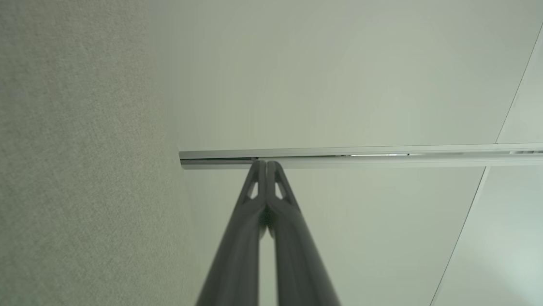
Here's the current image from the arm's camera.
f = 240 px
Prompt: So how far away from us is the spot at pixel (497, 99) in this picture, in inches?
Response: ~27.7 inches

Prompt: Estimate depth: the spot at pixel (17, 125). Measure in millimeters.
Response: ~143 millimeters

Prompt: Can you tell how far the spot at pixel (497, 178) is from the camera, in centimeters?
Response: ~82.0 centimeters

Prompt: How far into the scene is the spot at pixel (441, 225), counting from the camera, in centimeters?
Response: ~91.4 centimeters

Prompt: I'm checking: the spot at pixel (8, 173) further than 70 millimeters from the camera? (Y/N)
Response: Y

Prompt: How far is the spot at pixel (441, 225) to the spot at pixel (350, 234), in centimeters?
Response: ~35.9 centimeters

